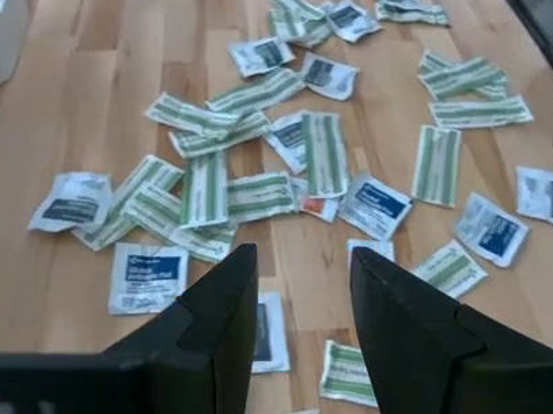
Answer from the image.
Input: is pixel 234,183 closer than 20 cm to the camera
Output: no
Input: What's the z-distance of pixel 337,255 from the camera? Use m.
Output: roughly 0.318 m
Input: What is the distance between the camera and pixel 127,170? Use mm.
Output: roughly 346 mm
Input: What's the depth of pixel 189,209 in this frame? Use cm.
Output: roughly 32.3 cm
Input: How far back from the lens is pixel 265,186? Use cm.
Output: roughly 34.4 cm
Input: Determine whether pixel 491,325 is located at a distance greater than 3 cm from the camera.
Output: yes
